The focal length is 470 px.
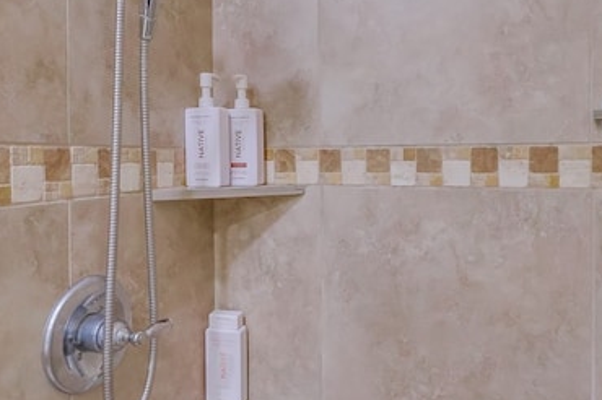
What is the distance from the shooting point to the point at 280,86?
1.02m

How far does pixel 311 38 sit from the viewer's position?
3.21ft

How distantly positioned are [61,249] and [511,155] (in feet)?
2.56

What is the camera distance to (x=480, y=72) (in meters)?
0.86

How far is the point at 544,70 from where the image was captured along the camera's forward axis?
32.5 inches

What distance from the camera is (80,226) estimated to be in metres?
0.75

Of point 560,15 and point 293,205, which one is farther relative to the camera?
point 293,205

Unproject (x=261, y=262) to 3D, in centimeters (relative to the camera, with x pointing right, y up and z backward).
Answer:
(-9, -14, -106)

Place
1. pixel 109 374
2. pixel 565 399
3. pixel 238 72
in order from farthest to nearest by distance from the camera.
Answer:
pixel 238 72
pixel 565 399
pixel 109 374

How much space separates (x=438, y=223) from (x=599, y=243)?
28 centimetres

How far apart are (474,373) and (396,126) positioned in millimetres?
500

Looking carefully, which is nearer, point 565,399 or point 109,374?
point 109,374

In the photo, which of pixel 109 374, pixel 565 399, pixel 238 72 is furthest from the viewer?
pixel 238 72

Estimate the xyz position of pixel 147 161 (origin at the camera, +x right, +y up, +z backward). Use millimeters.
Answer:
(-256, 66, -790)

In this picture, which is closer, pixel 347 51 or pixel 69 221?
pixel 69 221

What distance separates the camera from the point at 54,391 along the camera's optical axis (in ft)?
2.38

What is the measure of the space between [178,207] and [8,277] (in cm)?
36

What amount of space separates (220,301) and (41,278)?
1.52 feet

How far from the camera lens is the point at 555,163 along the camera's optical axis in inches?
33.0

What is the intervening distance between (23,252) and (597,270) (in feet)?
3.04

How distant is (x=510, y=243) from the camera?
0.88m

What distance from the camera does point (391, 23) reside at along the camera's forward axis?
0.91 metres

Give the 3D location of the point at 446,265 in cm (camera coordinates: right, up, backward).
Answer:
(29, -13, -92)
